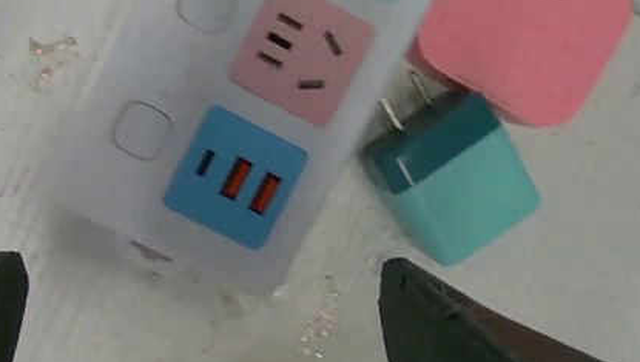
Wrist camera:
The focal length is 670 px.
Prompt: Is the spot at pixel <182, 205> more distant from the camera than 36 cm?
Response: no

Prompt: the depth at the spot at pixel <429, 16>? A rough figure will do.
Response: 22 cm

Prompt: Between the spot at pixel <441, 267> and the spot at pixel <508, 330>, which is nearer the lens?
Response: the spot at pixel <508, 330>

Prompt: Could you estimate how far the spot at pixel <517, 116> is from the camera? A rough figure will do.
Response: 23 cm

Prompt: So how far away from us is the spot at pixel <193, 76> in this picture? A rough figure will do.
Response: 19 cm

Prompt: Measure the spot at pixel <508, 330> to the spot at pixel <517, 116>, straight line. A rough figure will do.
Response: 14 cm

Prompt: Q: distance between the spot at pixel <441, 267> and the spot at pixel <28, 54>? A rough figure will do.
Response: 16 cm

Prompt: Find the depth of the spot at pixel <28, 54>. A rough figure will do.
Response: 21 cm

